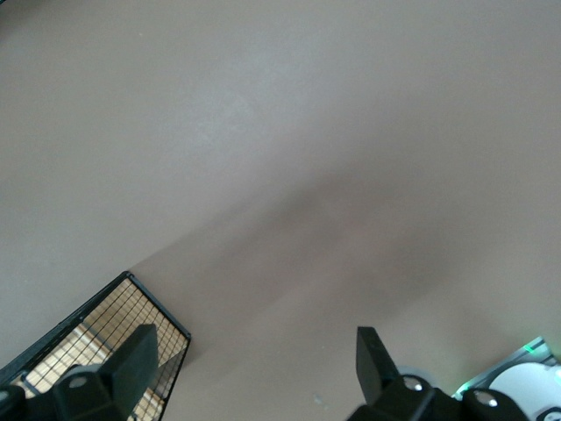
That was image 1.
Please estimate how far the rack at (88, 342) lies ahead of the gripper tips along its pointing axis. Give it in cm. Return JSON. {"value_cm": 22.2}
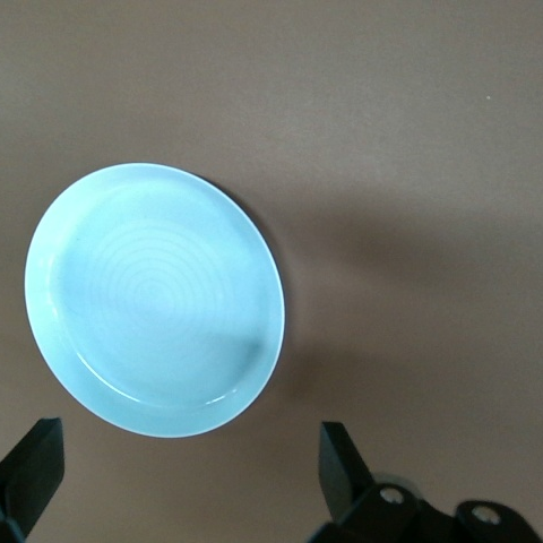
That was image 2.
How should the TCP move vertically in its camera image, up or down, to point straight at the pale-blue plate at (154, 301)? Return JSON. {"value": "up"}
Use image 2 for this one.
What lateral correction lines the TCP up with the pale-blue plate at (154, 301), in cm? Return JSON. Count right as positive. {"right_cm": -3.6}
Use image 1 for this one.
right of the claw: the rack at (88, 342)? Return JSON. {"value": false}
